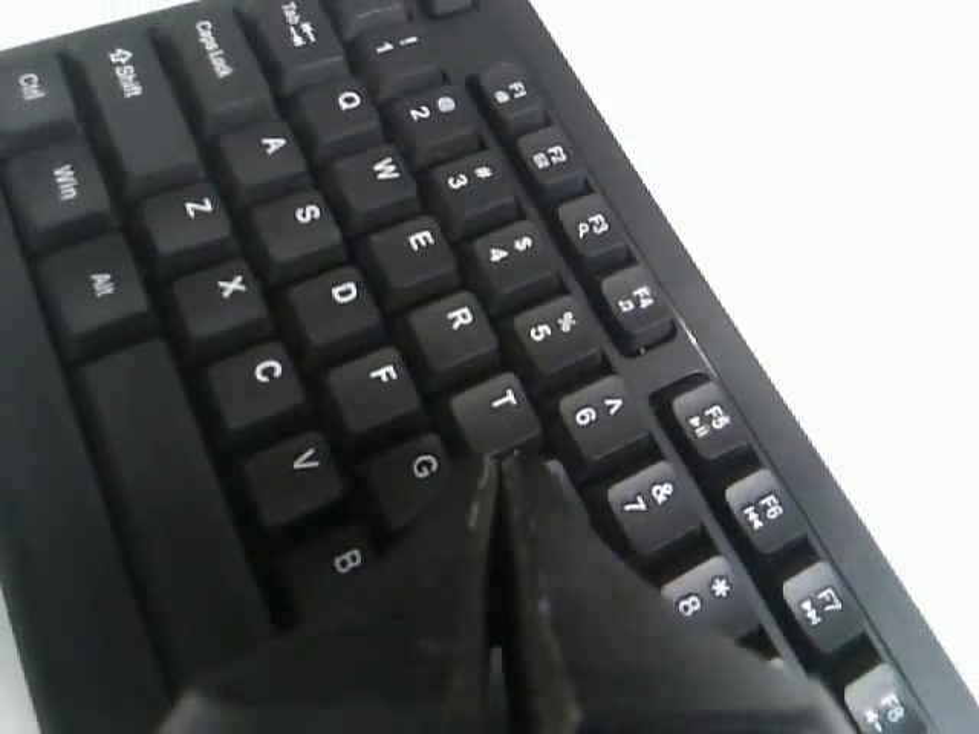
How much lateral travel brings the tool tip in line with the keyboard at (331, 248) in centimetres?
left by 3.3
Please estimate how far the keyboard at (331, 248) lies ahead of the gripper tips along its pointing axis. (in centimetres)
4.8
